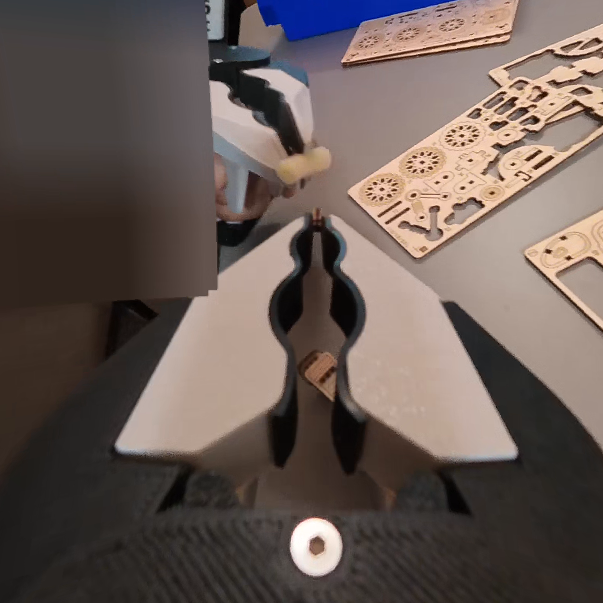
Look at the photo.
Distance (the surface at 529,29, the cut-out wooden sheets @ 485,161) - 180 millimeters
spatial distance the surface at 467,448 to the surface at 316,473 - 158 millimeters
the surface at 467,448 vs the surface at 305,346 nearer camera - the surface at 467,448
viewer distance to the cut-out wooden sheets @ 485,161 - 275 millimeters
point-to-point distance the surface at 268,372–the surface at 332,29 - 536 millimeters
